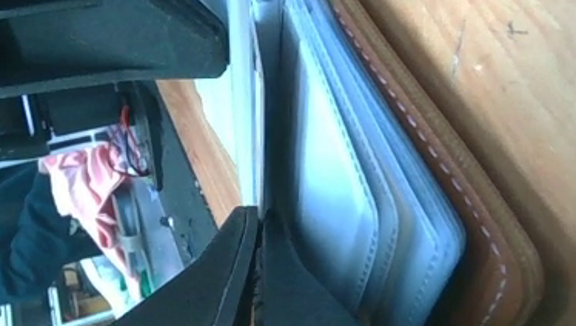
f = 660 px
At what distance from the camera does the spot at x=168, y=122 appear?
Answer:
About 395 millimetres from the camera.
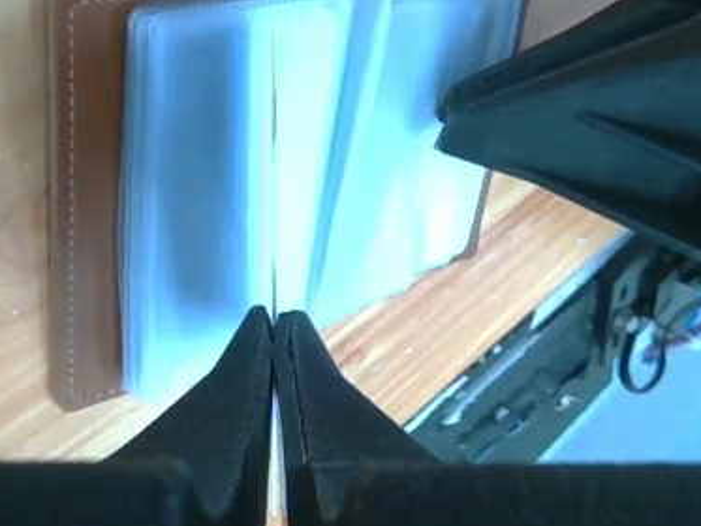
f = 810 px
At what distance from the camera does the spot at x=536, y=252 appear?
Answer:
About 346 millimetres from the camera.
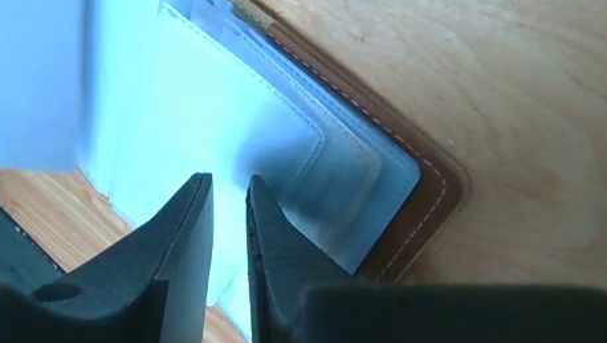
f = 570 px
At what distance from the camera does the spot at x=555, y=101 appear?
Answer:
About 101 millimetres from the camera.
